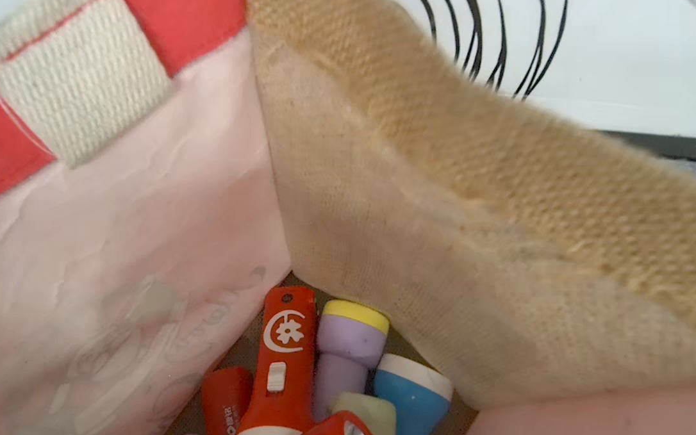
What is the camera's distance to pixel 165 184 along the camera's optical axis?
0.154 m

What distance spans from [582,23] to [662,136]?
0.143 meters

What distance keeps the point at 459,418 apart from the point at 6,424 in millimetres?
238

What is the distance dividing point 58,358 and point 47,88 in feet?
0.362

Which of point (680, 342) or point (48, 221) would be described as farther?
point (48, 221)

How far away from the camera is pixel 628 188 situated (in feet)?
0.300

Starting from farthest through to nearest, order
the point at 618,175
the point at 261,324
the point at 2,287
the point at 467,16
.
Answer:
the point at 467,16 > the point at 261,324 > the point at 2,287 > the point at 618,175

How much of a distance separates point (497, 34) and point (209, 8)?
0.293m

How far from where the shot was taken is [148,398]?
0.227 metres

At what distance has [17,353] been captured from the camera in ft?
0.466

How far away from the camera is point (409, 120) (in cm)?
11.2

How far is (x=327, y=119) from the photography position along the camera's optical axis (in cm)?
13.9

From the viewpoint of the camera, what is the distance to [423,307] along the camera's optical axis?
0.190m

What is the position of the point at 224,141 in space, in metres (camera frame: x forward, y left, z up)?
(0.166, 0.049, 0.027)

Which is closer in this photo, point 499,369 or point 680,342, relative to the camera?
point 680,342

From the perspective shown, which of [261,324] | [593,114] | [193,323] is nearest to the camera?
[193,323]

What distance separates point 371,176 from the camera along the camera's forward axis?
0.139 meters

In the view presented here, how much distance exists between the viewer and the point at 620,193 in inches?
3.64

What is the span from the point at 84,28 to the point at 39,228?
59 mm

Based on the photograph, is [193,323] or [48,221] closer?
[48,221]

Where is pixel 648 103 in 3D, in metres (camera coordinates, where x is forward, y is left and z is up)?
(0.402, -0.251, 0.087)

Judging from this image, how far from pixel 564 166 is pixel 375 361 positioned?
0.194m

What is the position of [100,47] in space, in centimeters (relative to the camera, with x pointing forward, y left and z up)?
(11.1, 6.5, 4.1)
